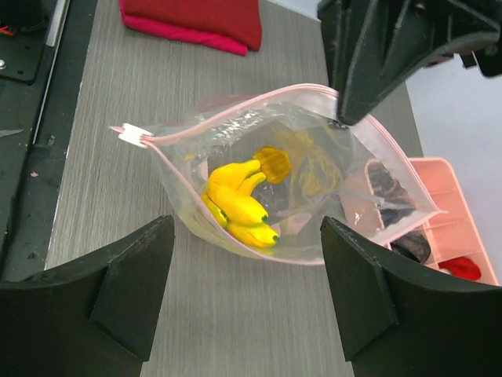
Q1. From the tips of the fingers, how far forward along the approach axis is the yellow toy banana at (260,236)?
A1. Approximately 3.4 in.

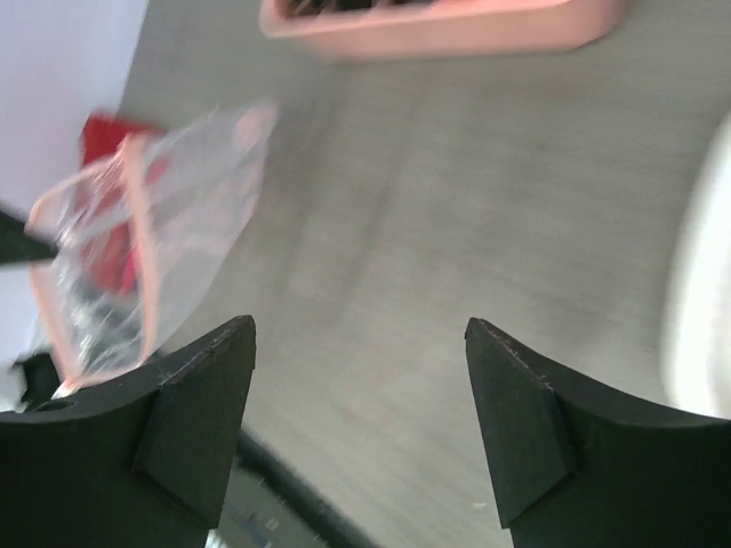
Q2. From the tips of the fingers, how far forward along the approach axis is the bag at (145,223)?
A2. Approximately 4.3 in.

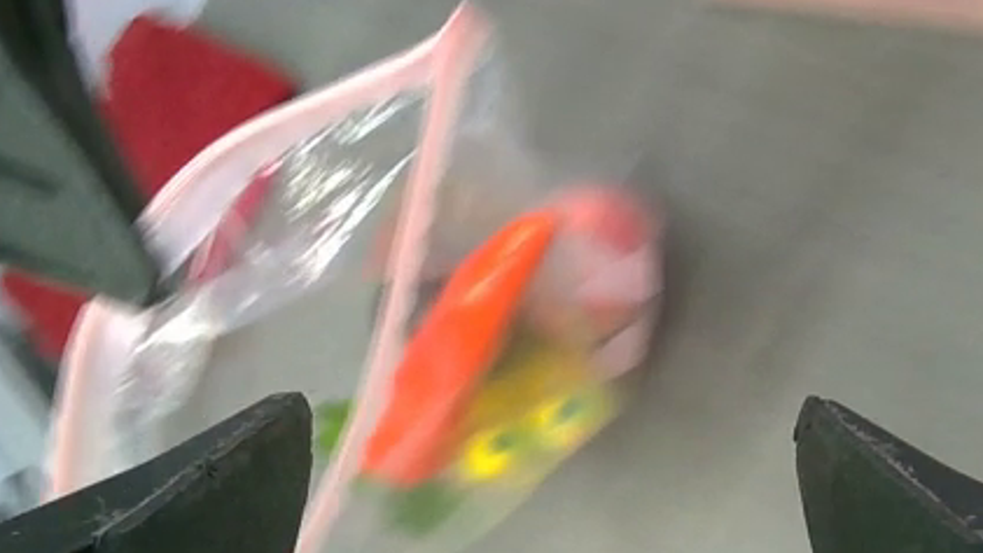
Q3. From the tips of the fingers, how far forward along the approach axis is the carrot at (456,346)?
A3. Approximately 3.2 in.

